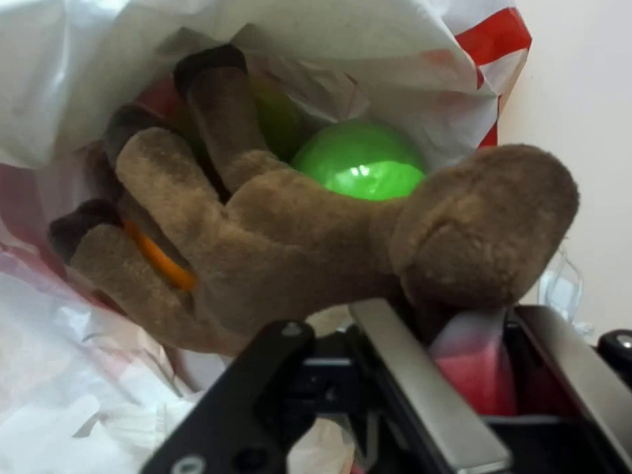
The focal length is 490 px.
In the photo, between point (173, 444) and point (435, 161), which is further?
point (435, 161)

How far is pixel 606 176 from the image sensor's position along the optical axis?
0.368 meters

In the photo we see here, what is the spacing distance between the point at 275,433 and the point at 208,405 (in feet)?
0.046

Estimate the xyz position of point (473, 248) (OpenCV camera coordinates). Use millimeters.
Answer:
(37, 3, 112)

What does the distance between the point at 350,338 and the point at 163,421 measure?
20.6 cm

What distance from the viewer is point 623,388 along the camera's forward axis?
0.297 ft

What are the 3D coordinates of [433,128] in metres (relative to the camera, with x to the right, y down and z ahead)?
(0.060, -0.056, 0.248)

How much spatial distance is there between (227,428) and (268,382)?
0.015 m

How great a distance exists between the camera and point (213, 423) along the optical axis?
0.300 feet

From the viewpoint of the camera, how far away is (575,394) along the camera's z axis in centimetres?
9.2

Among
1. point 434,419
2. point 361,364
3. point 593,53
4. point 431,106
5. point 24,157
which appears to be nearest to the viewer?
point 434,419

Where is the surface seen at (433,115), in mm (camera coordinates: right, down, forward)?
(59, -61, 245)

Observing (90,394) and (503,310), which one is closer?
(503,310)

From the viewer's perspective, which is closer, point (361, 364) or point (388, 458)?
point (388, 458)

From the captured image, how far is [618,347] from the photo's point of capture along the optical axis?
115 millimetres

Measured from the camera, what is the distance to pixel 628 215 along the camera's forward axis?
1.267ft

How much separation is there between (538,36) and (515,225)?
26.2 cm

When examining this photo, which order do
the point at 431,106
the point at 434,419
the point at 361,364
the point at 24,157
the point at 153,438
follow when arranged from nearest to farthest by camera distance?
the point at 434,419
the point at 361,364
the point at 24,157
the point at 431,106
the point at 153,438

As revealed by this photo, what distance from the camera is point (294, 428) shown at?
0.114 metres

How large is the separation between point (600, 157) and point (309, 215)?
30.4 cm

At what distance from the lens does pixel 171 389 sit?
29.9cm

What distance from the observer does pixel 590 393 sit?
90 mm

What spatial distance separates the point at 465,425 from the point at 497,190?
0.187 feet
